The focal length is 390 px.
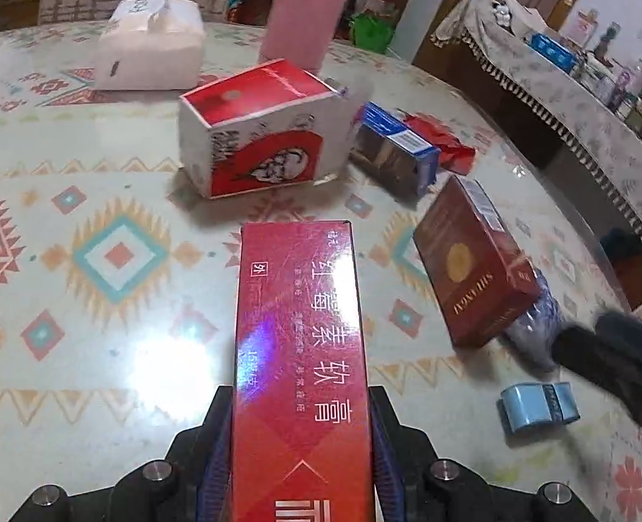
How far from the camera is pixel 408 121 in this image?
1.109 ft

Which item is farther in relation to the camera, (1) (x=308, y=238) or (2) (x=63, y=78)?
(2) (x=63, y=78)

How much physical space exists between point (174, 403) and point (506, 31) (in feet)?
5.318

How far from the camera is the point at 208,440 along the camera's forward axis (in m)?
0.085

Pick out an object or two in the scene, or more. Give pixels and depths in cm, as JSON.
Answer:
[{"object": "pink bottle", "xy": [308, 4], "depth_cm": 30.7}, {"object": "crumpled red wrapper", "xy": [448, 148], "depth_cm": 34.4}, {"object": "red-and-white takeaway box", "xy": [264, 135], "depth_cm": 20.2}, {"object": "blue carton", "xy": [395, 148], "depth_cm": 26.9}, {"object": "dark red box", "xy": [476, 273], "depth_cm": 19.4}, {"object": "white tissue box", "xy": [150, 46], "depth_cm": 25.1}]

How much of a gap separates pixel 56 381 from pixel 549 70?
1466 millimetres

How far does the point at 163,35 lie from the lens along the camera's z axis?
0.828ft

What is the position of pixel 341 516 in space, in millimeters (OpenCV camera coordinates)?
(6, 66, 84)

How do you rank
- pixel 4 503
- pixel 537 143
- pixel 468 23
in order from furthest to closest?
pixel 537 143 > pixel 468 23 > pixel 4 503

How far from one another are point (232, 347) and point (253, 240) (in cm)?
5.6

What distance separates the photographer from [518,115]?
4.363ft

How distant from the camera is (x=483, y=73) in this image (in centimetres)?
132.0

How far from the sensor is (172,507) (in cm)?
6.2

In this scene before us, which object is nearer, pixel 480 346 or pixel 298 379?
pixel 298 379

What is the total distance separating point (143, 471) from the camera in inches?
2.71

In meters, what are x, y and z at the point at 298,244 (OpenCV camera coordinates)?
(-0.008, -0.006, 0.133)

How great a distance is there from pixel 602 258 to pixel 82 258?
519 mm

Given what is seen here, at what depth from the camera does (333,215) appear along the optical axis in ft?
0.807
